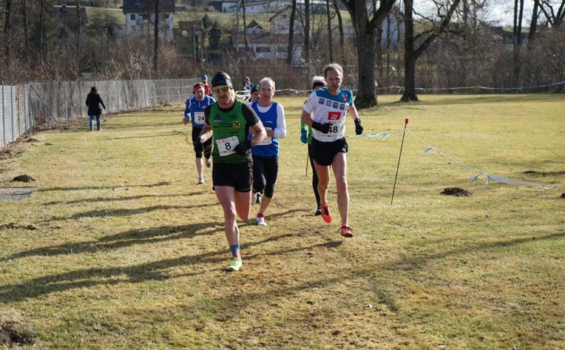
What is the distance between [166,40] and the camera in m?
69.3

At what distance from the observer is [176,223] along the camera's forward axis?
31.8 ft

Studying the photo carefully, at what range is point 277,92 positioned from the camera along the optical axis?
62.4 metres

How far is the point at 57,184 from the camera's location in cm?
1321

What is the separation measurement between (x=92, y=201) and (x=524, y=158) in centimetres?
1160

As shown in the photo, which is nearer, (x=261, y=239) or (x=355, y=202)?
(x=261, y=239)

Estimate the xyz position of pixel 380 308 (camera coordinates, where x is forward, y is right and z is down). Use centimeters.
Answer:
(589, 92, 125)

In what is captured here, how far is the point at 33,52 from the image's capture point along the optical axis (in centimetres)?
4788

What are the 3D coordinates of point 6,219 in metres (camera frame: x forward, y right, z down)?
(9.82, -4.33, 0.70)

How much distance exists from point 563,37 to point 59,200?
57.9 metres

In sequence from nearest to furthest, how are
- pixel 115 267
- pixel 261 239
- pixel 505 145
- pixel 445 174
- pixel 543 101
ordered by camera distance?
1. pixel 115 267
2. pixel 261 239
3. pixel 445 174
4. pixel 505 145
5. pixel 543 101

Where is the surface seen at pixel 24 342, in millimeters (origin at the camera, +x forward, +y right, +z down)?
(5133, -2110, 1372)

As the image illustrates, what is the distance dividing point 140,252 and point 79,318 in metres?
2.34

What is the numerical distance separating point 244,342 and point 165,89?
47.6 m

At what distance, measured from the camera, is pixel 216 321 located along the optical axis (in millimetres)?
5613

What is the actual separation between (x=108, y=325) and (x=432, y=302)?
9.85 feet

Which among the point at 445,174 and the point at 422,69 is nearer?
the point at 445,174

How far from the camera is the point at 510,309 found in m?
5.83

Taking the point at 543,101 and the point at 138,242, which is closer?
the point at 138,242

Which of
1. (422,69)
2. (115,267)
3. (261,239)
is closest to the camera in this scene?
(115,267)

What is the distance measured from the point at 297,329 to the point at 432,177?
9367 mm

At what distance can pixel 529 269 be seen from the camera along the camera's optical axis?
7082 mm

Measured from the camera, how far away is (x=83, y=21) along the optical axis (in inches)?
2778
